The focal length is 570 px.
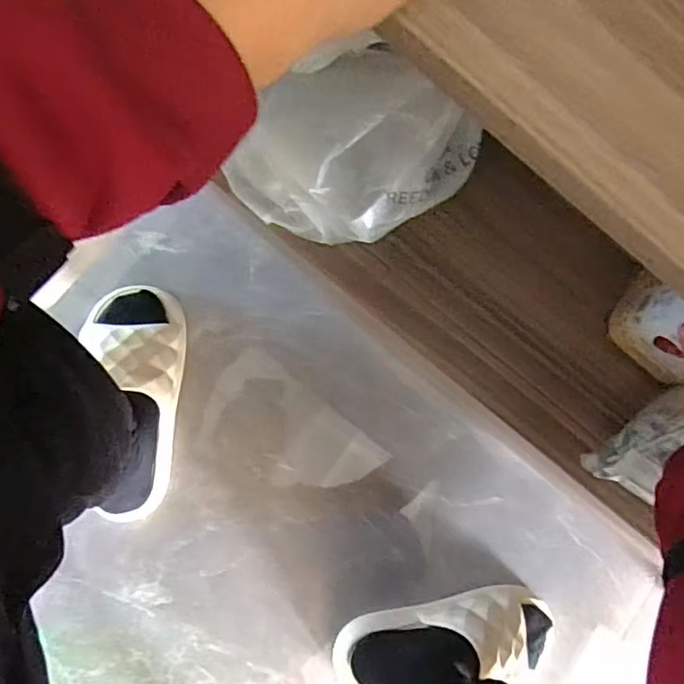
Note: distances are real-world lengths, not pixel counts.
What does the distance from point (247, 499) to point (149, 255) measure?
1.005 ft

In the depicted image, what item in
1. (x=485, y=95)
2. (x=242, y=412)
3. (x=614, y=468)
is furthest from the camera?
(x=242, y=412)

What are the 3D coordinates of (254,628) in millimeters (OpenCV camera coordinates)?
(-99, 326, 649)

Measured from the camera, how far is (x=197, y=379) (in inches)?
26.10

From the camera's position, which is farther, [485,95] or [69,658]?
[69,658]

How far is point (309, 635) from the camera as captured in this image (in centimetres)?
65.0

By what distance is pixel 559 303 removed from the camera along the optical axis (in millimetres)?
634

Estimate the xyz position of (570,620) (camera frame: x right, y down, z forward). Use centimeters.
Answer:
(28.5, 34.7, 71.2)

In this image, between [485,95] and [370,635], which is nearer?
[485,95]

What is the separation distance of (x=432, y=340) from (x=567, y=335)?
155mm

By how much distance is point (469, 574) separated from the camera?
2.287 feet

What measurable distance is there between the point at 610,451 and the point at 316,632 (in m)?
0.383

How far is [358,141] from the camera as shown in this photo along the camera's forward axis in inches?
19.32

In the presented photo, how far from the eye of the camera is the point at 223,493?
647 mm

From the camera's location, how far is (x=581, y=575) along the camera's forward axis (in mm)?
710

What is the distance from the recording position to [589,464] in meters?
0.611

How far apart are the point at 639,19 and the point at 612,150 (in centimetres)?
5.4

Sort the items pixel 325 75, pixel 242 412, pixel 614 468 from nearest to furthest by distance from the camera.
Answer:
pixel 325 75, pixel 614 468, pixel 242 412

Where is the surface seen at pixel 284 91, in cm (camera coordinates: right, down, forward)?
(-4.8, -21.1, 48.1)

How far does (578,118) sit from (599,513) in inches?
24.01

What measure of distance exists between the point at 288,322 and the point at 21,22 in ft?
1.776

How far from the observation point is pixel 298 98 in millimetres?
479

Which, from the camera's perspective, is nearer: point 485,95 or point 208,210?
point 485,95
